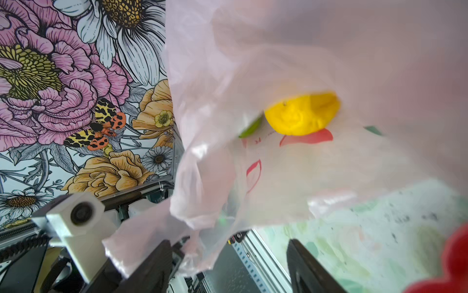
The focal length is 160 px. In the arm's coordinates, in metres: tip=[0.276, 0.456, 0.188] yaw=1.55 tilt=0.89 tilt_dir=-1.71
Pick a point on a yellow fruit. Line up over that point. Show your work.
Yellow fruit: at (299, 116)
Where the gripper would land: (341, 165)
Error right in the picture ~ -0.025 m
Error up in the picture ~ 0.056 m
Picture right, in the arm's axes = (cos(yaw), sin(yaw)) = (cos(1.55), sin(1.55)) = (0.021, 1.000)
Picture up, in the arm's axes = (-sin(yaw), cos(yaw)) = (-1.000, 0.021)
Move = error right * picture right + error up * picture up = -0.025 * (0.021, 1.000) + 0.056 * (-1.000, 0.021) = (-0.057, -0.024) m
Target = tip + move = (0.276, 0.456) + (-0.057, -0.024) = (0.219, 0.432) m
Distance to move = sqrt((-0.057)**2 + (-0.024)**2) = 0.062 m
Lined up to begin with (within 0.02 m)? 0.062 >= 0.02, so no
